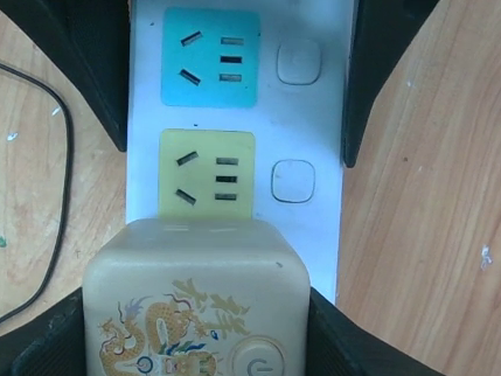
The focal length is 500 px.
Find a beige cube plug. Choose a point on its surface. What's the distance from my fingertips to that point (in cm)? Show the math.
Where the fingertips would meet: pixel (198, 299), depth ≈ 14.9 cm
Beige cube plug: pixel (193, 283), depth ≈ 12.1 cm
Ahead = object depth - fingertip depth = 12.1 - 14.9 = -2.8 cm
Right of the fingertips ≈ 0.0 cm
Down from the fingertips ≈ -0.8 cm
Distance = sqrt(ahead^2 + right^2 + down^2) = sqrt((-2.8)^2 + 0.0^2 + (-0.8)^2) = 2.9 cm
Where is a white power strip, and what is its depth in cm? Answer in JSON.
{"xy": [279, 101], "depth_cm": 17.6}
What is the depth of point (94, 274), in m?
0.122
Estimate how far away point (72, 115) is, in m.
0.207
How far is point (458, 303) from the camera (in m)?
0.217
